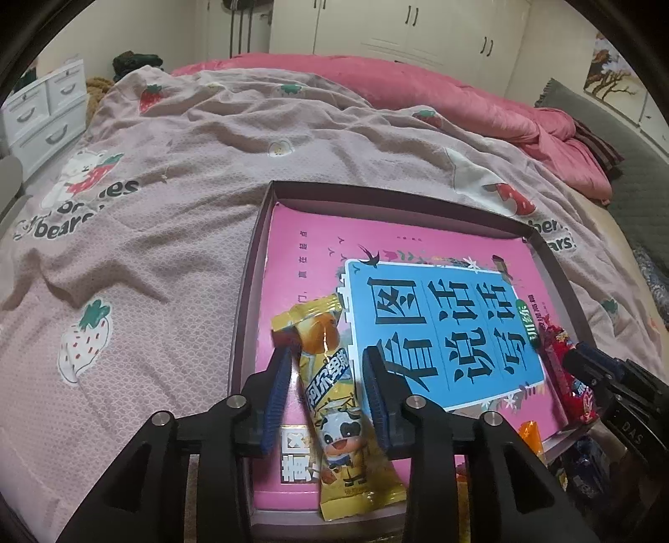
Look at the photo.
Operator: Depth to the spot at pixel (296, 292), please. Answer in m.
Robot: 0.167 m.
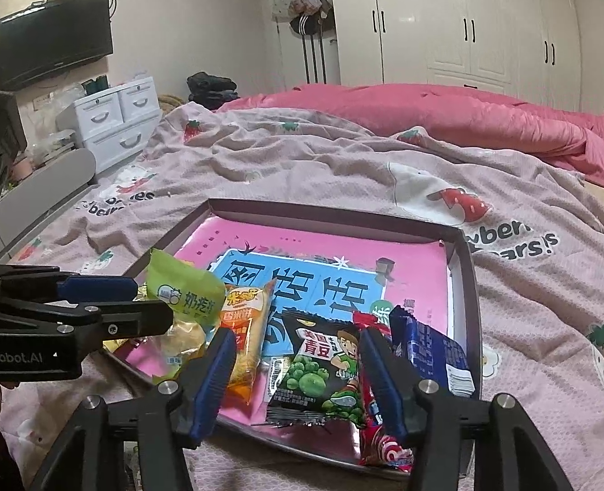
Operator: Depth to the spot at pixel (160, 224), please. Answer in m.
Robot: 0.342 m.
